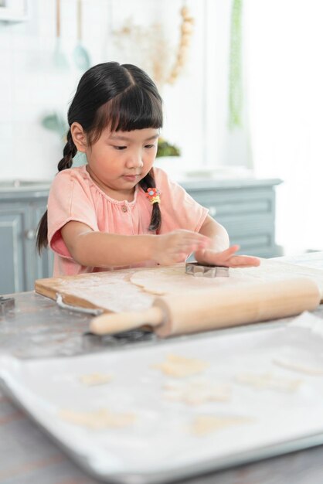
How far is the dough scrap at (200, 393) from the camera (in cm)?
67.6
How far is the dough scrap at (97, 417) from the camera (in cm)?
60.6
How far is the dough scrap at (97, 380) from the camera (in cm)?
70.1
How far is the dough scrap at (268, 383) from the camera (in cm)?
70.9
